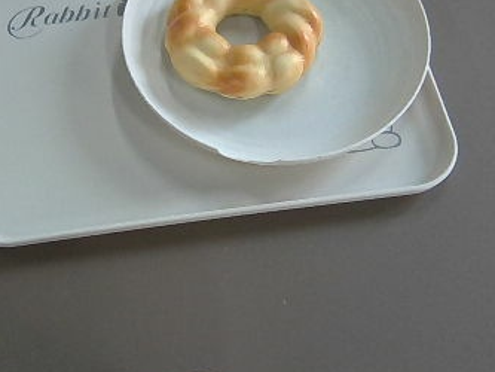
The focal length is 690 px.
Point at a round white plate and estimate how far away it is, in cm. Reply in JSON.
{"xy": [361, 82], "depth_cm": 45.5}
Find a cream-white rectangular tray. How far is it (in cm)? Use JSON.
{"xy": [64, 156], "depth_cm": 43.8}
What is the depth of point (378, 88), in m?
0.449
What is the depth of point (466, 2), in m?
0.496
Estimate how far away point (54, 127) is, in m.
0.449
